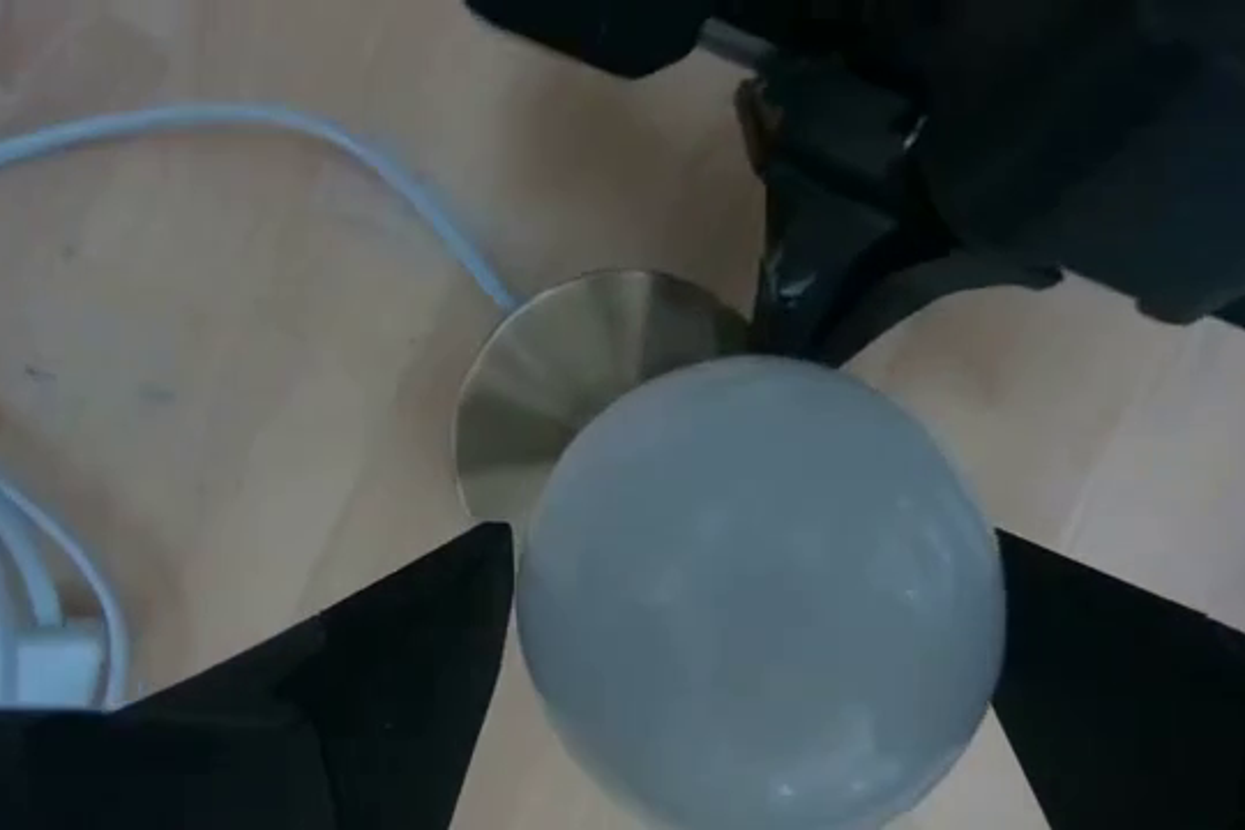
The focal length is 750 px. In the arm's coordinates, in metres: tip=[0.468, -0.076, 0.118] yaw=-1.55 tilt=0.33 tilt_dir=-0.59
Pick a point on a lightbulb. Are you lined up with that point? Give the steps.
Lightbulb: pixel (759, 595)
Where the gripper would land: (734, 546)
Offset right in the image ≈ -0.005 m, ignoring height (the point only appears right of the landing spot because of the viewpoint)
Offset up in the image ≈ 0.002 m
Image right, in the arm's axes = (cos(yaw), sin(yaw)) = (cos(-1.55), sin(-1.55)) = (0.021, -1.000)
Image up, in the arm's axes = (-sin(yaw), cos(yaw)) = (1.000, 0.021)
Move = offset right × image right + offset up × image up = -0.005 × (0.021, -1.000) + 0.002 × (1.000, 0.021) = (0.002, 0.005) m
Goal = tip + move = (0.468, -0.076) + (0.002, 0.005) = (0.470, -0.071) m
Length of the move = √(0.002² + 0.005²) = 0.005 m
Lined up (within 0.02 m)? 0.005 < 0.02, so yes
